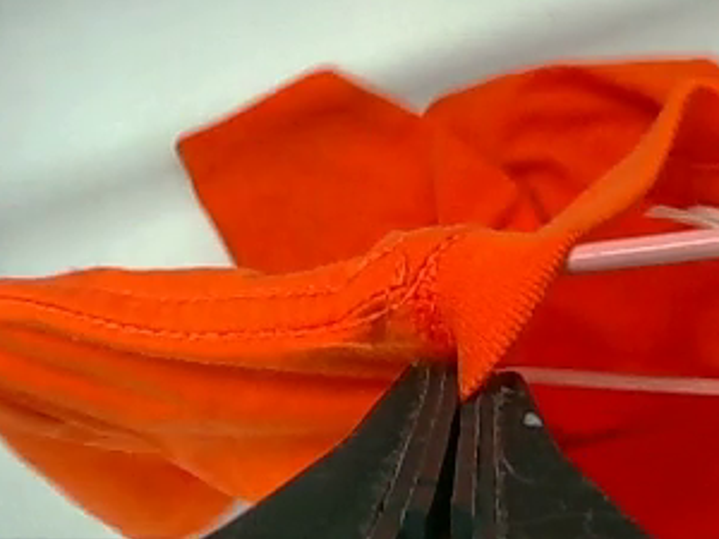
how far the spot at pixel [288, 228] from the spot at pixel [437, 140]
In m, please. Around 0.083 m.
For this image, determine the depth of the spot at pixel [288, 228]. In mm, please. Somewhere near 463 mm.
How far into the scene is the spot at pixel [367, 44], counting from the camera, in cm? Approximately 48.7 cm.
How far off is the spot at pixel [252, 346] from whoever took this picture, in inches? That's 6.5 in.
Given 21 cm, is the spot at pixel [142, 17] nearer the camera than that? no
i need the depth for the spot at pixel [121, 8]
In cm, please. Approximately 51.8 cm.
